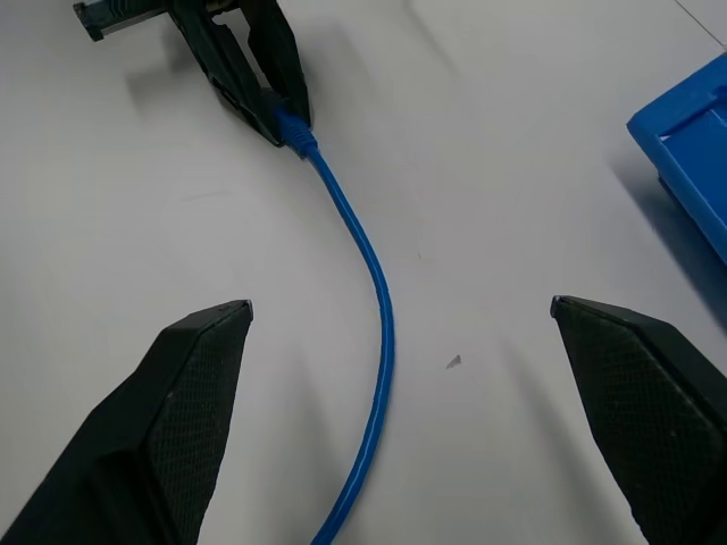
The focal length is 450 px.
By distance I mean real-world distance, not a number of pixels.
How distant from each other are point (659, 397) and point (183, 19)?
0.725ft

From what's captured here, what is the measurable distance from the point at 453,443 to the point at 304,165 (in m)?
0.14

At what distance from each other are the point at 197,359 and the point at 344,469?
9.9 centimetres

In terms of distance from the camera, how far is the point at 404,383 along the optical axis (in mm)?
168

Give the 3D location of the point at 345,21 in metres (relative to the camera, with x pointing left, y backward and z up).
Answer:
(0.007, -0.263, 0.149)

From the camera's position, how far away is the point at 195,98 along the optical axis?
0.23 m

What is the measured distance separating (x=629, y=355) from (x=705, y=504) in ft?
0.07

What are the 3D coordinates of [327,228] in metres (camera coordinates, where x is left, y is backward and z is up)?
(0.013, -0.196, 0.019)

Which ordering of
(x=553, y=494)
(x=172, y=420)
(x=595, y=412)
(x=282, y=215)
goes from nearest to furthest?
1. (x=172, y=420)
2. (x=595, y=412)
3. (x=553, y=494)
4. (x=282, y=215)

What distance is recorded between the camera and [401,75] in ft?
0.80

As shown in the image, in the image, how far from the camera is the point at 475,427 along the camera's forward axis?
161 millimetres

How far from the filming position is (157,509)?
0.199 feet

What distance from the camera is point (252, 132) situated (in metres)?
0.22

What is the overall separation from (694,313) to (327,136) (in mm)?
181

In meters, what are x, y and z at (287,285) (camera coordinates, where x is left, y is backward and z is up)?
(0.028, -0.183, -0.005)

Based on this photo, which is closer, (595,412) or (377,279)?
(595,412)

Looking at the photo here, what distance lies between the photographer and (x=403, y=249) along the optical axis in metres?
0.19

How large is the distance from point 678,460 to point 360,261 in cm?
13.8

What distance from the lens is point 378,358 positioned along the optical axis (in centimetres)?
17.2

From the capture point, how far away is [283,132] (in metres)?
0.21

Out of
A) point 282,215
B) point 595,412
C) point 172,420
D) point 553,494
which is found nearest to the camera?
point 172,420

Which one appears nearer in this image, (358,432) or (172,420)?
(172,420)

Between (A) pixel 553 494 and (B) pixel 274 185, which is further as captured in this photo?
(B) pixel 274 185
